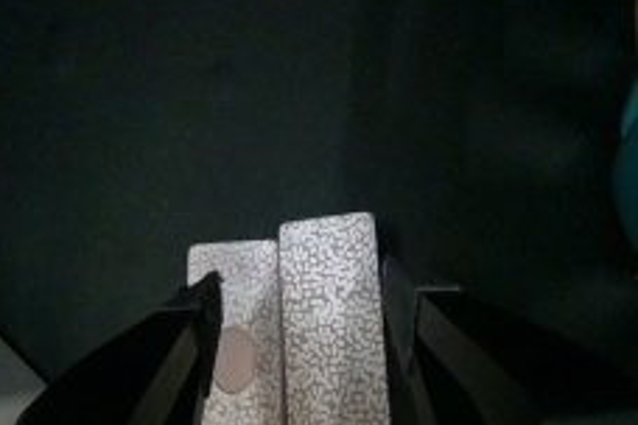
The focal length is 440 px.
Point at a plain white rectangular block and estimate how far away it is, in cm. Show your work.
Position in the image: (337, 362)
Endpoints: (286, 352), (381, 344)
Size in pixels = sqrt((381 - 286)**2 + (352 - 344)**2) = 95 px
True size ~ 3.4 cm
Depth = focal length * true size / size in pixels = 440 * 3.4 / 95 = 15.7 cm
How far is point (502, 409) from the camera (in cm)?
8.1
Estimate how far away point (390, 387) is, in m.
0.17
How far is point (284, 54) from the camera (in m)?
0.20
